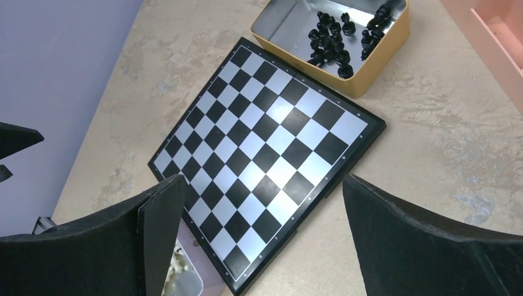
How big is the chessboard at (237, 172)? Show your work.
True size ~ 27.5 cm
Opposite edges: (190, 228), (315, 81)
Apparent size = sqrt((315 - 190)**2 + (228 - 81)**2) = 193 px
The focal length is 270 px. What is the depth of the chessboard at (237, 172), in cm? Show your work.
Distance = focal length * true size / apparent size = 270 * 27.5 / 193 = 38.5 cm
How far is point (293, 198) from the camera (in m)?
0.331
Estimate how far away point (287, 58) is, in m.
0.372
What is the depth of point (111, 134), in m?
0.590
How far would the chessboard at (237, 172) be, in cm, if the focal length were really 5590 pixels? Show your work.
Distance = focal length * true size / apparent size = 5590 * 27.5 / 193 = 796.5 cm
